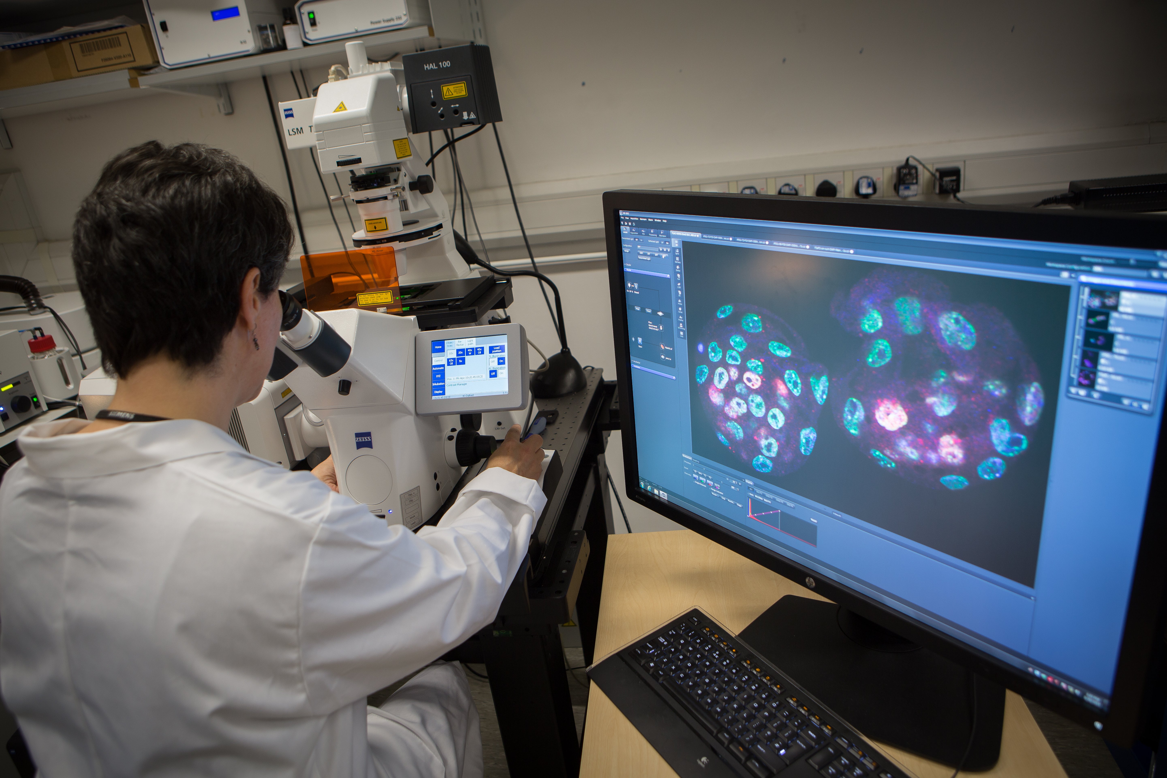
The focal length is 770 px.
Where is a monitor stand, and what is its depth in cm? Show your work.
Pixel: (881, 681)
Edge pixels: (760, 616), (1000, 744)
Span in the image = √((1000 - 760)² + (744 - 616)²) = 272 px
True span ≈ 25.8 cm
Depth = focal length × true span / span in the image = 770 × 25.8 / 272 = 73.0 cm
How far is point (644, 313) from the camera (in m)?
0.79
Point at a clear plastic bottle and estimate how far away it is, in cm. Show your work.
Pixel: (53, 368)
Edge pixels: (33, 328), (68, 398)
Span in the image = √((68 - 33)² + (398 - 328)²) = 78 px
True span ≈ 16.2 cm
Depth = focal length × true span / span in the image = 770 × 16.2 / 78 = 159.9 cm
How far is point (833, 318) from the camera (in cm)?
64.3
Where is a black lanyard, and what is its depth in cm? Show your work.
Pixel: (125, 415)
Edge pixels: (93, 414), (169, 420)
Span in the image = √((169 - 93)² + (420 - 414)²) = 76 px
True span ≈ 7.0 cm
Depth = focal length × true span / span in the image = 770 × 7.0 / 76 = 70.9 cm
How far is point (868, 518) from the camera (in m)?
0.67
